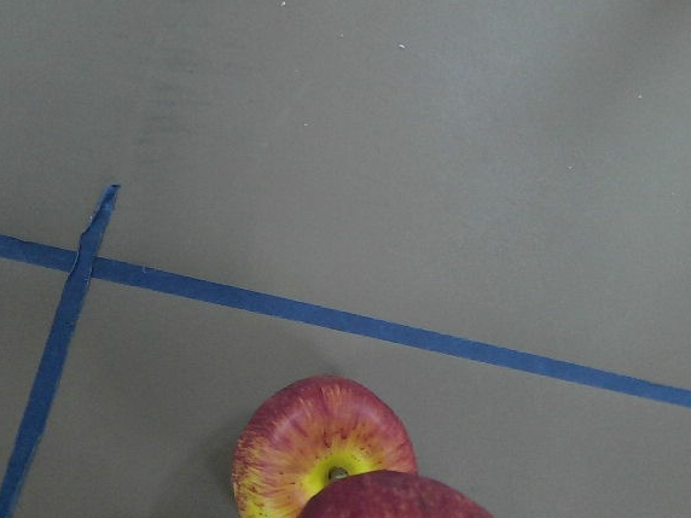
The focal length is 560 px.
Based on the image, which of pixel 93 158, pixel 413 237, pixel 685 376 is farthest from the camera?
pixel 685 376

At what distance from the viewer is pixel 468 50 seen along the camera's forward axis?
327mm

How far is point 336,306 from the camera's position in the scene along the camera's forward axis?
27.6 cm

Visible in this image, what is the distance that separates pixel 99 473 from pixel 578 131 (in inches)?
12.18

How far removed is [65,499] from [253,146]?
0.180 meters

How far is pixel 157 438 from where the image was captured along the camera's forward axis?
24.7 centimetres

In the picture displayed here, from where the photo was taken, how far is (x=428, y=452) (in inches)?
10.69

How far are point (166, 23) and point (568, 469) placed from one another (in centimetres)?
30.8

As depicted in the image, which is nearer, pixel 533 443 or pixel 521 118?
pixel 533 443

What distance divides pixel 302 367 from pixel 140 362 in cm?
7.3

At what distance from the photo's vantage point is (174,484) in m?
0.245

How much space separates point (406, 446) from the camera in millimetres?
208

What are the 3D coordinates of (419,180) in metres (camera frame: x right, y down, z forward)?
(0.040, -0.042, 0.301)

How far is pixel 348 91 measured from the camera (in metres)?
0.304

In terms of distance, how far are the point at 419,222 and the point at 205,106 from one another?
124 mm

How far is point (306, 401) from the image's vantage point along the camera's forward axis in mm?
202

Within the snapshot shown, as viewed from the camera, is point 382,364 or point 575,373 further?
point 575,373

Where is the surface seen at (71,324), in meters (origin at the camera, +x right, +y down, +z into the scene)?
(-0.121, 0.029, 0.249)

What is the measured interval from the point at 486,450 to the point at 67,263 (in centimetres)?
21.8

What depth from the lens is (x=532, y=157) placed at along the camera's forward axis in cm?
32.0

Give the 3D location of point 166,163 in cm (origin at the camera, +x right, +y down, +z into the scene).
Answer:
(-8.7, -4.6, 27.3)

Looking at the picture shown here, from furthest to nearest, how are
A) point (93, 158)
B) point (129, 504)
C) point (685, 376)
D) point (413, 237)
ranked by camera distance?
point (685, 376), point (413, 237), point (93, 158), point (129, 504)

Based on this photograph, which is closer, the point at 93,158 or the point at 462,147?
the point at 93,158
